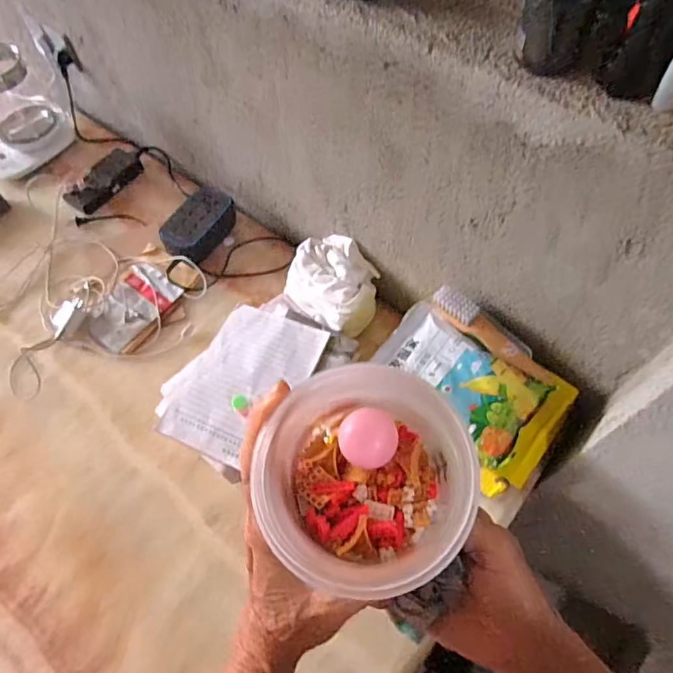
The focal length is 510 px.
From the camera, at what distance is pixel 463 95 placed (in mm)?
545

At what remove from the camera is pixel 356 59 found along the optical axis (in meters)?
0.601

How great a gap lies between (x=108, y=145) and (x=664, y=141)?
3.721 feet

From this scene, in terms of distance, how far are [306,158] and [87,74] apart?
0.679 m

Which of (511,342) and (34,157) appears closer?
(511,342)

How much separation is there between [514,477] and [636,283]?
0.989 ft

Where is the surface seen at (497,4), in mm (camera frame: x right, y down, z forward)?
(174, -358, 548)

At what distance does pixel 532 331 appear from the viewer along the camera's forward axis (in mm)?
737

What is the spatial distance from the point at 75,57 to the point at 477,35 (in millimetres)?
975

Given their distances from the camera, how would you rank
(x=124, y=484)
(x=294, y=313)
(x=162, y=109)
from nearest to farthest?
(x=124, y=484) < (x=294, y=313) < (x=162, y=109)

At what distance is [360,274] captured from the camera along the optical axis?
2.929ft

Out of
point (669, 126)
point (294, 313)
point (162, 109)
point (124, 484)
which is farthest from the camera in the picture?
point (162, 109)

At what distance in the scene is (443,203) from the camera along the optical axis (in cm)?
68.8

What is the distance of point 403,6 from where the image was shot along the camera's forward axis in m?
0.559

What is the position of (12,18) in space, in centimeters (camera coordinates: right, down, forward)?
(-79.1, -77.5, 124.0)

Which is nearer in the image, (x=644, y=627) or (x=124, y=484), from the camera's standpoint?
(x=124, y=484)

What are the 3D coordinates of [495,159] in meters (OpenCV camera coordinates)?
(0.180, -0.201, 0.577)

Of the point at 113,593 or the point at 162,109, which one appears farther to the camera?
the point at 162,109

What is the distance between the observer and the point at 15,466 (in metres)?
0.813

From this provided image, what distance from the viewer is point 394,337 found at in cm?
76.2

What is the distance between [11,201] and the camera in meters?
1.074

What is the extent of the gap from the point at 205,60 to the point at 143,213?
0.365 meters

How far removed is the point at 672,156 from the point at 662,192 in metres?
0.040
